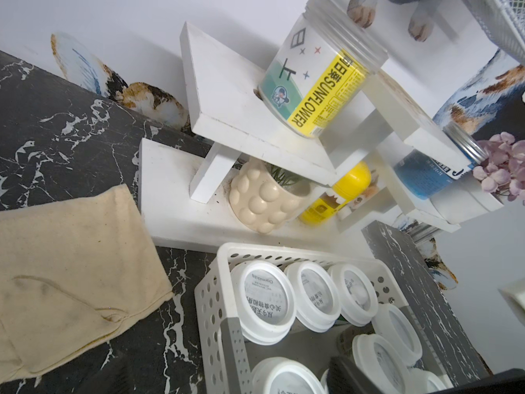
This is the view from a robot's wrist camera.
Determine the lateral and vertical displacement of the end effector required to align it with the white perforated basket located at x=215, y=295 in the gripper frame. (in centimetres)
left 1.7; down 8.3
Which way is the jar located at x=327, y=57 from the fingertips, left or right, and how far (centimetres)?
right 7.6
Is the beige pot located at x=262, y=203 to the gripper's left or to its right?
right
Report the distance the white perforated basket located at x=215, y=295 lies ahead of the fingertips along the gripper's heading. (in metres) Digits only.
0.133
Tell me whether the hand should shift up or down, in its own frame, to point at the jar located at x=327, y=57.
up
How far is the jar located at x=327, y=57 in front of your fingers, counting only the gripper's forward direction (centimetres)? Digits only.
18.3
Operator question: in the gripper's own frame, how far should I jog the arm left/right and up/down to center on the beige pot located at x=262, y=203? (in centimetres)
right 3.7; down 4.2
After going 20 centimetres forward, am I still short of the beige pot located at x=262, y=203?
yes
